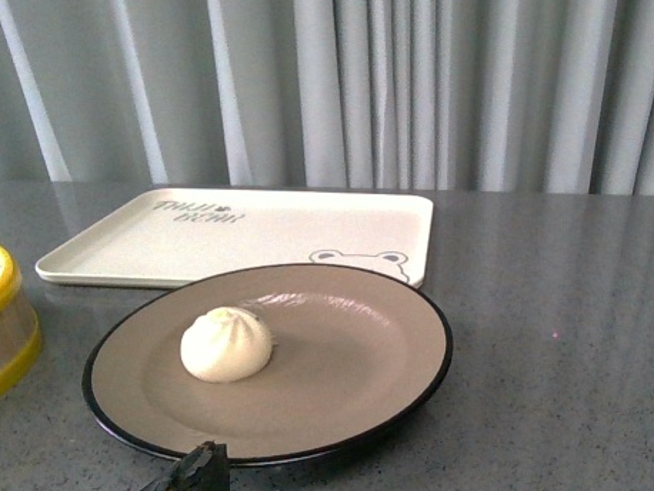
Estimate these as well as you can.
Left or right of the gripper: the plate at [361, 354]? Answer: Left.
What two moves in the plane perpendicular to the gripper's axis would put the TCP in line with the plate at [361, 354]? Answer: Left by 3.6cm and down by 13.9cm.
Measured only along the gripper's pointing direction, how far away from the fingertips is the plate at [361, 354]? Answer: 25.5cm.
